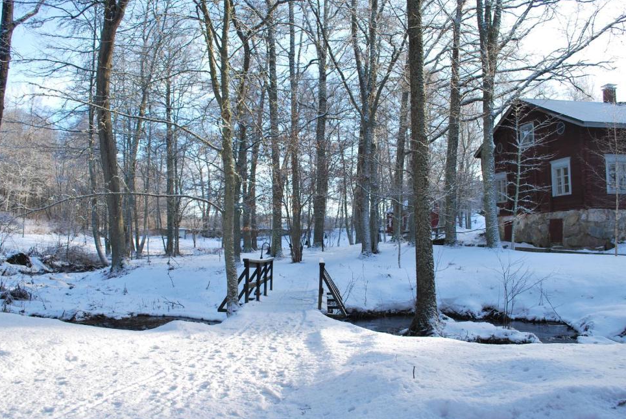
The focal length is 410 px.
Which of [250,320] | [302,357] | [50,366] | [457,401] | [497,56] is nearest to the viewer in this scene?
[457,401]

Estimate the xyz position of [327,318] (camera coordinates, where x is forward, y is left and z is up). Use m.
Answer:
(7.52, -0.27, -2.01)

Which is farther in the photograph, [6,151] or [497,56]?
[6,151]

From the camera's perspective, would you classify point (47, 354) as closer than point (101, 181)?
Yes

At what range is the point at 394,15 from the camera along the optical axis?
11097 mm

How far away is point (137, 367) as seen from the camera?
4.40 metres

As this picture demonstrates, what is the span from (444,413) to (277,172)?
12.9 metres

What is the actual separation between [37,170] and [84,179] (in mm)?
6652

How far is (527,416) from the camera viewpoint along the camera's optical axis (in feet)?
8.60

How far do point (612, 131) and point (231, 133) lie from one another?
1805 cm

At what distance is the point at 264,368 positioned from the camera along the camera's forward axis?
4.54 meters

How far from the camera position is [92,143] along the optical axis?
1695 centimetres

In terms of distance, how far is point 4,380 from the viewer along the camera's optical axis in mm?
3762

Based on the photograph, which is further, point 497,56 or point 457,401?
point 497,56

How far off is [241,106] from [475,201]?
1206 inches

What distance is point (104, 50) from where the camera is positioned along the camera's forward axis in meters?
13.2

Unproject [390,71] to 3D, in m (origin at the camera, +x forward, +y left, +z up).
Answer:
(13.21, -2.49, 4.46)

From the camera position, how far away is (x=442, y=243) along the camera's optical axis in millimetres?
18163

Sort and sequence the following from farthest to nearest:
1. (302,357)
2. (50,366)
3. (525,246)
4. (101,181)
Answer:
(101,181)
(525,246)
(302,357)
(50,366)

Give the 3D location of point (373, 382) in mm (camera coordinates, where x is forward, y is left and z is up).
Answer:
(3645, -543, -1539)

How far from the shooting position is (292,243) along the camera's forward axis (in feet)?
52.6

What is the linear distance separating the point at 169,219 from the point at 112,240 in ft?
30.9

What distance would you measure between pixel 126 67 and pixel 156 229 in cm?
3416
